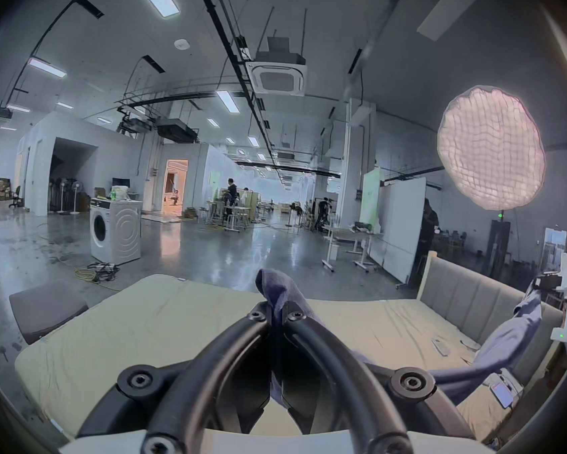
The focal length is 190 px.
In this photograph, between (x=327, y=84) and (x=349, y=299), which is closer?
(x=349, y=299)

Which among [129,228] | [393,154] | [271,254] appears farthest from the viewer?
[393,154]

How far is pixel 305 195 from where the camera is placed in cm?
769.4

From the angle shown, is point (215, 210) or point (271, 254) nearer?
point (271, 254)

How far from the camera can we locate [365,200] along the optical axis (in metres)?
4.482

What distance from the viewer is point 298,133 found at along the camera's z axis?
312.20 inches

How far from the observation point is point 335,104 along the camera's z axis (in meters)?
6.048

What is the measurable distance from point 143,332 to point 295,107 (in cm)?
819.9

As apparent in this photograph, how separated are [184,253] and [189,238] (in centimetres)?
117.1

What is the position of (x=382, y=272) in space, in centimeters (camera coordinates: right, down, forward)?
(195.8, 90.8, 340.1)

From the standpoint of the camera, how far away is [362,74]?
414.4 centimetres

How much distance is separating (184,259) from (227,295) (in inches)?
83.20

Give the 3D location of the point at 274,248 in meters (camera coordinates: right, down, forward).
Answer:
(-0.200, 0.502, 4.470)

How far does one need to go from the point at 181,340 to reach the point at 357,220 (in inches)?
244.39

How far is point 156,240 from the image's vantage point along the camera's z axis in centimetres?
340.8

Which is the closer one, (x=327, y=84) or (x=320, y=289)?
(x=320, y=289)

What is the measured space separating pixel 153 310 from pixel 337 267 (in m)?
3.267

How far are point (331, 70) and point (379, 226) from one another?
4653 millimetres

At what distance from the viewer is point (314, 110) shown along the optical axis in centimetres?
668.0

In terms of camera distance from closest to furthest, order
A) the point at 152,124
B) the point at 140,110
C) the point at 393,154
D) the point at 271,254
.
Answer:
the point at 271,254 < the point at 140,110 < the point at 152,124 < the point at 393,154

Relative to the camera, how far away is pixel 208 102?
5.913m

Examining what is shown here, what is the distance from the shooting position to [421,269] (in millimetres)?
3422

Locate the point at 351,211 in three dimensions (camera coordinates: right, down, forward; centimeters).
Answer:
(226.1, -50.5, 606.2)
